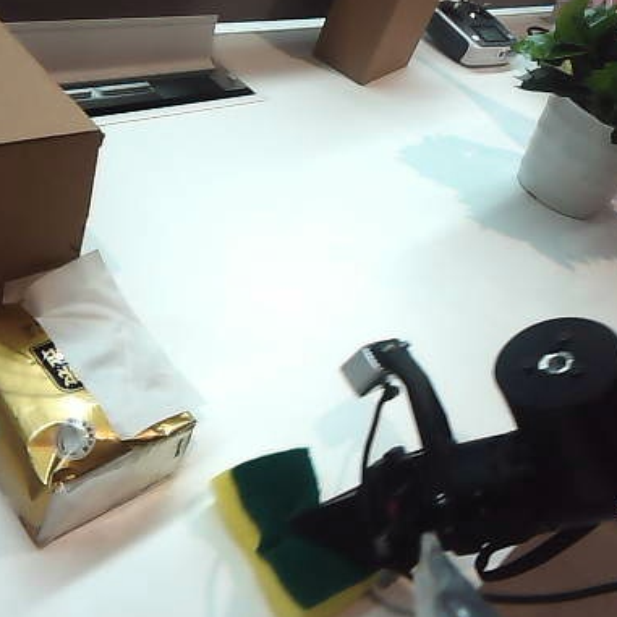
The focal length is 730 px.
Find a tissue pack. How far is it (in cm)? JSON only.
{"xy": [44, 436], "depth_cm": 40.2}
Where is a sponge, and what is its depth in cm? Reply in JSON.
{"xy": [310, 582], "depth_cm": 42.9}
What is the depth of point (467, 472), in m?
0.411
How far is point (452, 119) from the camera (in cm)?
108.5
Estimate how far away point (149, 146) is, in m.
0.762
